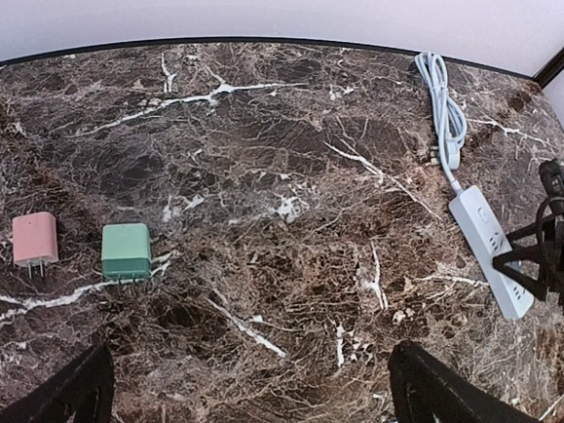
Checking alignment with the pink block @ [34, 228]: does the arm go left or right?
left

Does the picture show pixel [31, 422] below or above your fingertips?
Below

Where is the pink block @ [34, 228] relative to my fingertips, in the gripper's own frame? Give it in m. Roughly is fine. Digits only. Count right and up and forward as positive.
(-0.20, -0.05, 0.16)

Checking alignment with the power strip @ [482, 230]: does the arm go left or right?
right

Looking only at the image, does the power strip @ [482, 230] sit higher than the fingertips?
Yep

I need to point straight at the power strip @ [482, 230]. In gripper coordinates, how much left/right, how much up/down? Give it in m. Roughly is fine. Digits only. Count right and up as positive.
(0.28, -0.09)

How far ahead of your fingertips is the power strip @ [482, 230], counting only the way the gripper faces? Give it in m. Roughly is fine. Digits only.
0.22

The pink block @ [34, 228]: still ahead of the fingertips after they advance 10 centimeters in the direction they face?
Yep

